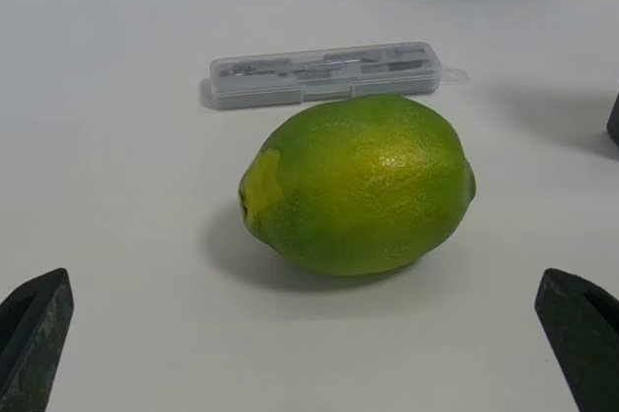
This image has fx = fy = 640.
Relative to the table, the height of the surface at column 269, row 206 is 39 mm.
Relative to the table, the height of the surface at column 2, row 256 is 0 mm.
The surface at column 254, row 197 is 38 mm above the table.
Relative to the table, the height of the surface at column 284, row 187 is 47 mm.
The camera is 175 mm above the table.
